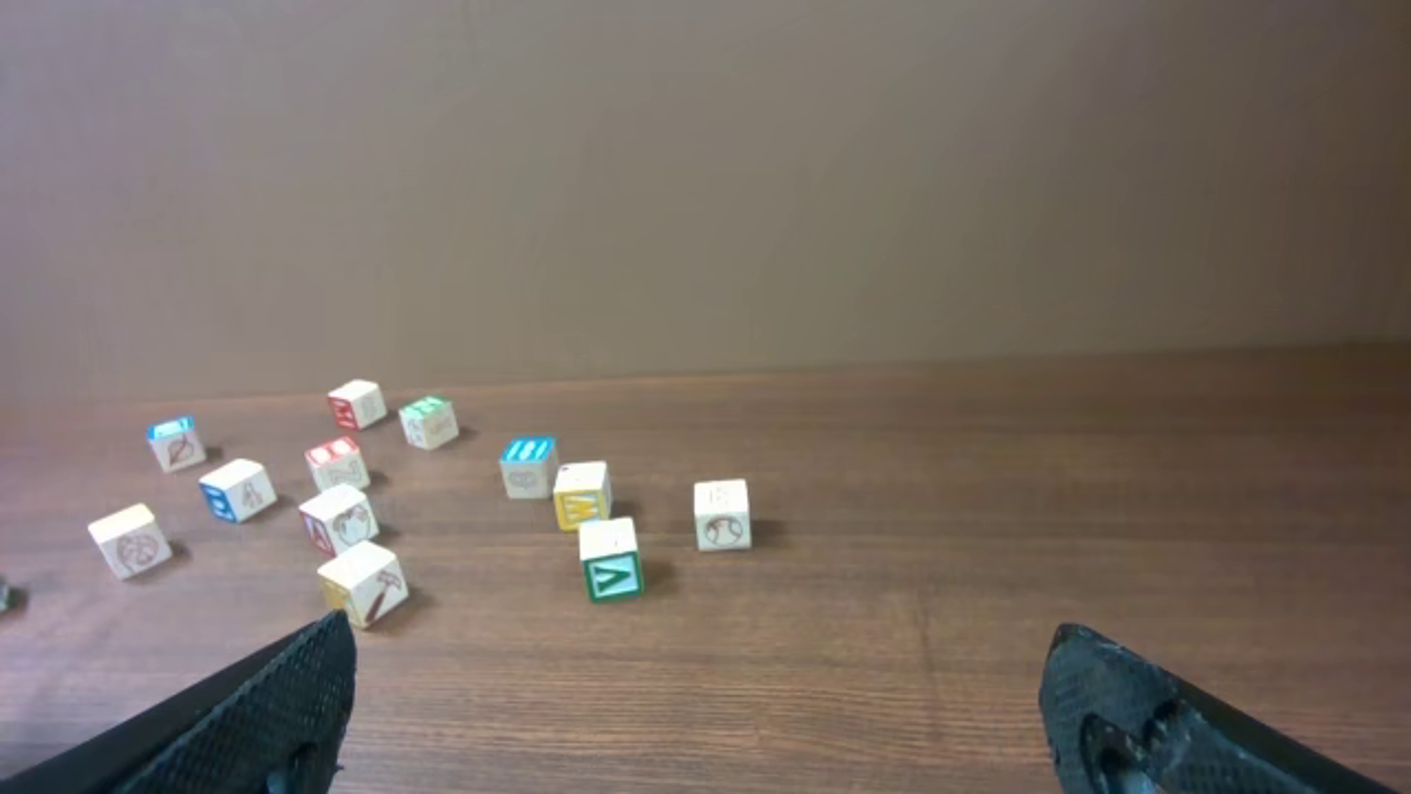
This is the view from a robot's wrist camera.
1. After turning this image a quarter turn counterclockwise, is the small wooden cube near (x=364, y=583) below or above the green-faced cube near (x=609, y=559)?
Below
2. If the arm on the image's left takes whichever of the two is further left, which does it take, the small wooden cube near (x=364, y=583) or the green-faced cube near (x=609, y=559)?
The small wooden cube
